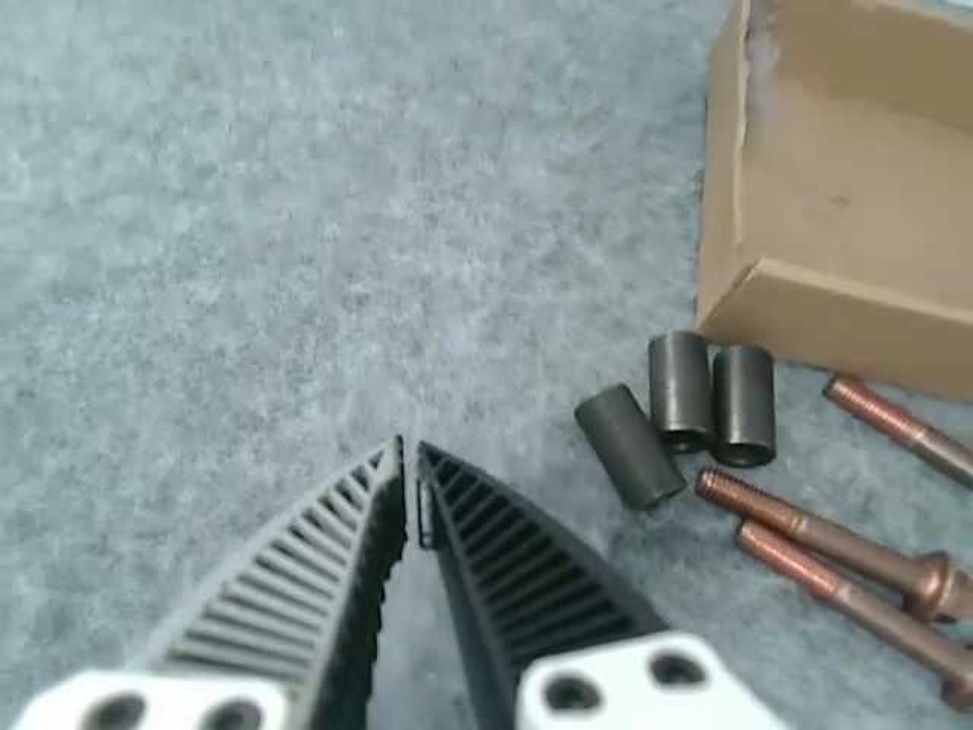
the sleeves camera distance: 19 centimeters
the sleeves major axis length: 3 centimeters
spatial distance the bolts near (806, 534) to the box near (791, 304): 6 centimeters
